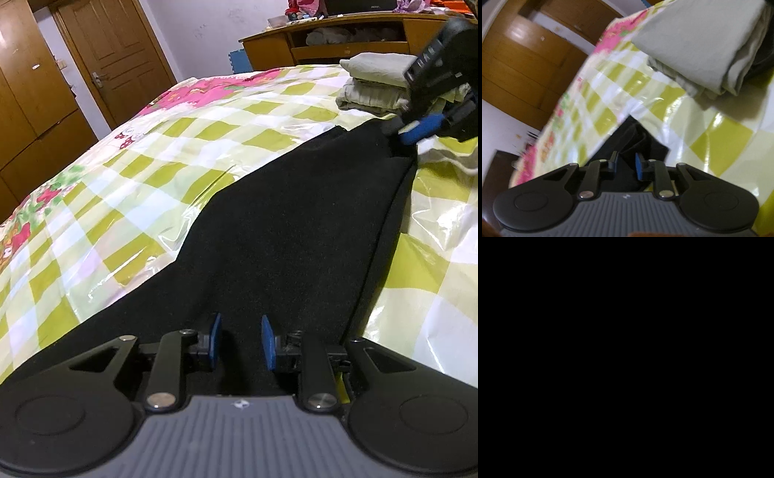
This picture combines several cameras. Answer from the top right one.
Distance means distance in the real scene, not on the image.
Report the point-to-point distance between the spot at pixel (531,101) and the spot at pixel (558,145). Round it. About 203 cm.
I want to know how far the spot at pixel (515,110) is from the spot at pixel (551,58). Round it. Approximately 114 cm.
Tell me if the spot at pixel (515,110) is beyond 100 cm from the camera. (yes/no) yes
More than 300 cm between the camera and the spot at pixel (530,59)? (yes/no) no
How far is the spot at pixel (515,92) located from the spot at pixel (569,58)? Round it. It comes to 110 cm.
What distance is the spot at pixel (531,101) from the camera at? Round it. Estimated at 190 cm.
